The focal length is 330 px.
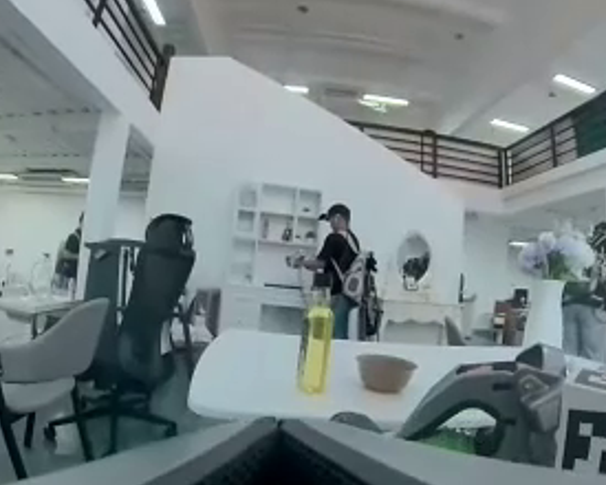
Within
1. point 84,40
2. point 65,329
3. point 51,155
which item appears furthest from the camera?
point 51,155

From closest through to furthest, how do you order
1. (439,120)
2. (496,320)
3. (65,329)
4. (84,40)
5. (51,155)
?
(65,329)
(84,40)
(51,155)
(496,320)
(439,120)

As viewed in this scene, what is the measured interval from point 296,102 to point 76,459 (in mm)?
3848

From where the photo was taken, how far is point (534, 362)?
0.248 m

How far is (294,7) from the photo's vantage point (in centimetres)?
543.5

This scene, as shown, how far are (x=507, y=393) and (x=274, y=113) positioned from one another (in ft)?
12.696

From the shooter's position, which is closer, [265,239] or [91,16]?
[91,16]

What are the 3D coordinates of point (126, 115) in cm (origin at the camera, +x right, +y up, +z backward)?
(-169.9, 126.6, -287.7)

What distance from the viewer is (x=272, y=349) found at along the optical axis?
31.45 inches

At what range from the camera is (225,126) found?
3.623 metres

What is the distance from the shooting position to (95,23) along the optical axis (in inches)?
89.44

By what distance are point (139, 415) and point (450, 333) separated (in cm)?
152.9

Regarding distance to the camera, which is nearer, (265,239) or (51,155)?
(265,239)

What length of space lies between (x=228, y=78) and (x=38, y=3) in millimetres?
2436

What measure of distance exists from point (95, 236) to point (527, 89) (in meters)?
7.936

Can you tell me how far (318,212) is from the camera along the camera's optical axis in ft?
11.888

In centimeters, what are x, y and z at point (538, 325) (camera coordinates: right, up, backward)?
(52.6, -17.7, -65.3)

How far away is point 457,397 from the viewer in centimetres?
22.9

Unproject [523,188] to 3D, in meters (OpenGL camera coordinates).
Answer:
(3.432, 0.854, -4.725)

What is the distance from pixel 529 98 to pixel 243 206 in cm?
675.8

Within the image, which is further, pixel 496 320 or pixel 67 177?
pixel 496 320

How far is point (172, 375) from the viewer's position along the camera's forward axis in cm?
141.9

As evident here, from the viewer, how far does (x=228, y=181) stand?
3.536 m
